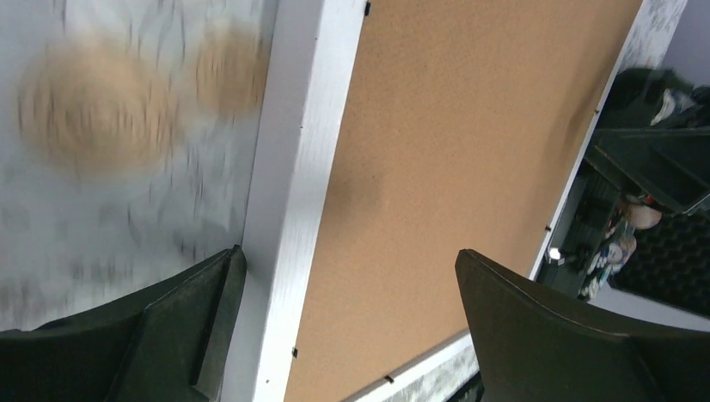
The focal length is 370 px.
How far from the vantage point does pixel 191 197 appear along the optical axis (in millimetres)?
132

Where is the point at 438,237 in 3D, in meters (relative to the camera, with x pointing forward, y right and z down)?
(0.238, 0.054, 0.024)

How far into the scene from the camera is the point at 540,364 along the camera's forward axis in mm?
82

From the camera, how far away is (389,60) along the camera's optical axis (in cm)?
15.5

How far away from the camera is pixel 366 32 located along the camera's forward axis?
14.2 centimetres

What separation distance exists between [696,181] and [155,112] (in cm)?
35.5

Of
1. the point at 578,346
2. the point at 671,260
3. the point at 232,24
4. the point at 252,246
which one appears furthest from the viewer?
the point at 671,260

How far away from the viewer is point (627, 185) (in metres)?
0.361

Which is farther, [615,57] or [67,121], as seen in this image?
[615,57]

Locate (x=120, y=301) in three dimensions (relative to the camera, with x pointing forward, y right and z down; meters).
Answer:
(0.088, -0.057, 0.024)

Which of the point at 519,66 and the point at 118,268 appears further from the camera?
the point at 519,66

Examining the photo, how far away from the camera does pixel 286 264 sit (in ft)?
0.473

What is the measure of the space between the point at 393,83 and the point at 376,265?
96mm

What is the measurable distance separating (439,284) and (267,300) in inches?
6.13

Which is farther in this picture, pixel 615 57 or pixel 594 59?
pixel 615 57

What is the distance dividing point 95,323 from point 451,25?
0.177m

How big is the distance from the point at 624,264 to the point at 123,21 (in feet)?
2.480

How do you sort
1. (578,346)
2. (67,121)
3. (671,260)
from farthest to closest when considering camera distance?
(671,260), (67,121), (578,346)

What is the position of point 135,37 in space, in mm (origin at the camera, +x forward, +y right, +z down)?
(105, -63, -47)

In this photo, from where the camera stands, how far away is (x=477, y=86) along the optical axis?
0.207 meters

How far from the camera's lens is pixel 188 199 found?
13.2 centimetres

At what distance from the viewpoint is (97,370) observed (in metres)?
0.063

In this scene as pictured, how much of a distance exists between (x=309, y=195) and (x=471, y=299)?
0.070 m
